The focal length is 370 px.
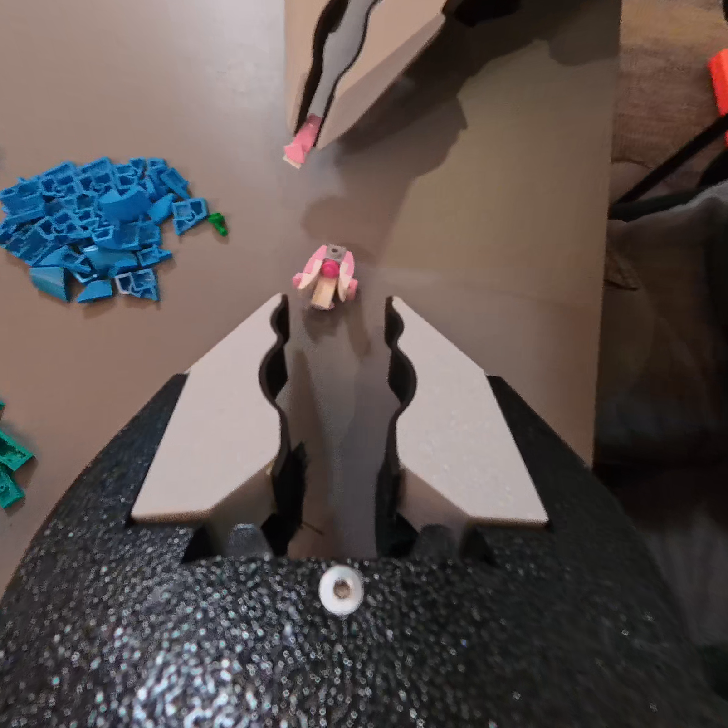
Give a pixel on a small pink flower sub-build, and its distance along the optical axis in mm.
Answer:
[326,275], 155 mm

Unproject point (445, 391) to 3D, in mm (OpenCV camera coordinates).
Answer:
(19, 6, 91)

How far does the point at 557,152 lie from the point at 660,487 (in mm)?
269

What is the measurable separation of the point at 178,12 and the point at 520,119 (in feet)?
0.636

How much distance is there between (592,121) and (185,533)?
23.8 cm

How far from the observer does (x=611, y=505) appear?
7.0cm

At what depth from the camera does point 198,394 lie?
8.5 cm

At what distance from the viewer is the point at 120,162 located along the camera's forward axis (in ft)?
0.548

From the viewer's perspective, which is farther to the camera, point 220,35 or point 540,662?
point 220,35

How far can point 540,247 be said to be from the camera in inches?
6.77

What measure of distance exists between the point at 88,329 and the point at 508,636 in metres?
0.187

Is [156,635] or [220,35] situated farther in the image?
[220,35]

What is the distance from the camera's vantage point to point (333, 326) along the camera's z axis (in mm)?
163

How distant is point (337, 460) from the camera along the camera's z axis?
15.6 centimetres

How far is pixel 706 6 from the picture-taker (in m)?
1.028

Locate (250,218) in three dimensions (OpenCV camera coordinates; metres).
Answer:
(-0.056, -0.071, 0.167)

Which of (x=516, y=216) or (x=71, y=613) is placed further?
(x=516, y=216)

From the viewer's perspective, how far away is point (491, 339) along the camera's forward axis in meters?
0.166
